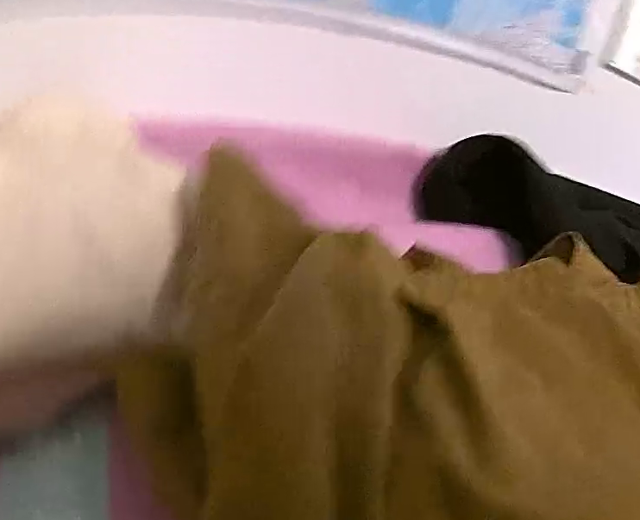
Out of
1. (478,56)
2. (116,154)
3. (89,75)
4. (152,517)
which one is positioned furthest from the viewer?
(478,56)

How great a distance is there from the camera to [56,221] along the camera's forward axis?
0.204 m

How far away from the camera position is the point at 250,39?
390 millimetres

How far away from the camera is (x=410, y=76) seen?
1.439ft

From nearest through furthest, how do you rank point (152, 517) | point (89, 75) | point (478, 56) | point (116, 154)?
1. point (152, 517)
2. point (116, 154)
3. point (89, 75)
4. point (478, 56)

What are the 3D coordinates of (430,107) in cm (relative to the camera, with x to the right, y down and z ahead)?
(9.7, -14.2, 45.9)

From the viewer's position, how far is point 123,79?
38.0cm

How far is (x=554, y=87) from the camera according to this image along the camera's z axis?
18.44 inches

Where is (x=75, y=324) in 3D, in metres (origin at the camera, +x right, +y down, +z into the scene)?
(-0.097, 0.022, 0.193)

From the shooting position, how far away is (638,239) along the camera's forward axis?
1.447 ft

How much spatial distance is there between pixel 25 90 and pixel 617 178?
0.603m

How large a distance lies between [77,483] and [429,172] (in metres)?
0.385

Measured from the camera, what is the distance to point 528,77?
45.8 centimetres

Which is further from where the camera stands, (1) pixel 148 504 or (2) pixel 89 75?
(2) pixel 89 75

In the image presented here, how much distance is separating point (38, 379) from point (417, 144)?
38.5 centimetres

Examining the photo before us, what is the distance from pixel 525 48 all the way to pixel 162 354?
0.417 metres

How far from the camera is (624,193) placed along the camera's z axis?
0.571m

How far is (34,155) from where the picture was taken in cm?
23.7

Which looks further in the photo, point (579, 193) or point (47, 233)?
point (579, 193)

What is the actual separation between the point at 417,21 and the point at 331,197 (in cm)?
17.0

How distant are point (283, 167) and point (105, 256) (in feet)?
0.787

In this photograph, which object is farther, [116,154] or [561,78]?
[561,78]

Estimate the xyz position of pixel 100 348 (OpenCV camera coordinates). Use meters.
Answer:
(-0.087, 0.032, 0.196)
